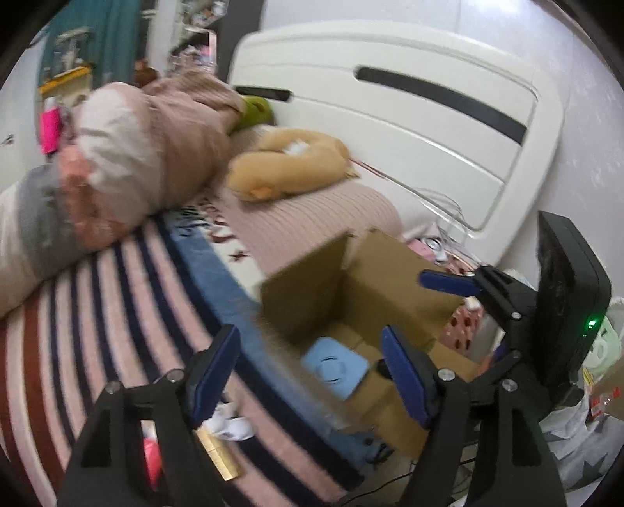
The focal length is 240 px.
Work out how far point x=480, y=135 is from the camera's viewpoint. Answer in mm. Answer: Approximately 409 mm.
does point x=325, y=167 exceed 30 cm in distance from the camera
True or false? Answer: True
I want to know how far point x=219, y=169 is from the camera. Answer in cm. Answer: Looks like 59.1 cm.
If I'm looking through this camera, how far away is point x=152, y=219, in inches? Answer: Looks like 20.7 in.
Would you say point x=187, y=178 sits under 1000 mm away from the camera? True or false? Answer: True
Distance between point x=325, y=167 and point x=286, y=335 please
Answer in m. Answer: Roughly 0.391 m.
